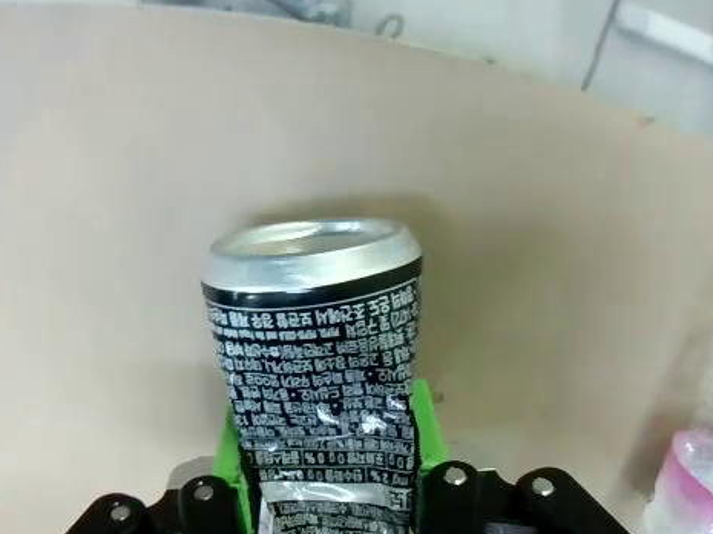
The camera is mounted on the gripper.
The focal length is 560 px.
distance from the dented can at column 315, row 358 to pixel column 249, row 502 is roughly 0.039 meters
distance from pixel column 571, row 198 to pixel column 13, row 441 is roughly 0.201 meters
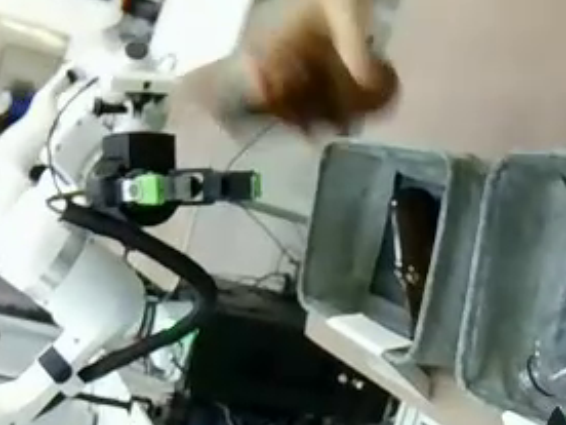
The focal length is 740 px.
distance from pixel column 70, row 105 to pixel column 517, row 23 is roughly 0.511 meters
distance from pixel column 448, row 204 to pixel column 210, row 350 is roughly 1.330 meters
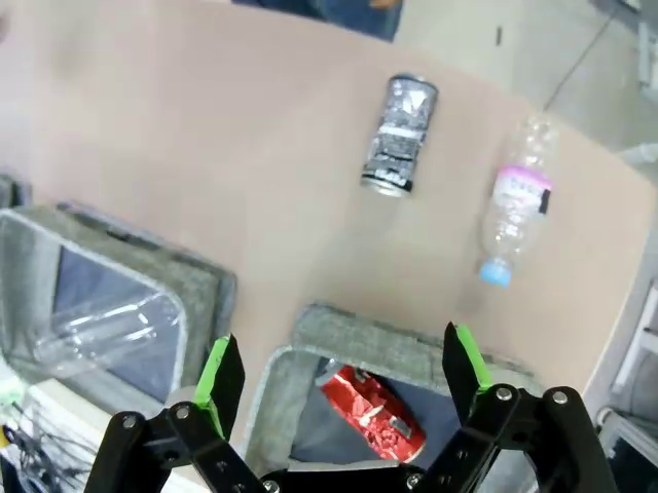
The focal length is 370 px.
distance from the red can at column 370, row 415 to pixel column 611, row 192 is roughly 0.365 meters
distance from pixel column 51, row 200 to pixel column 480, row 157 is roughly 0.544 meters
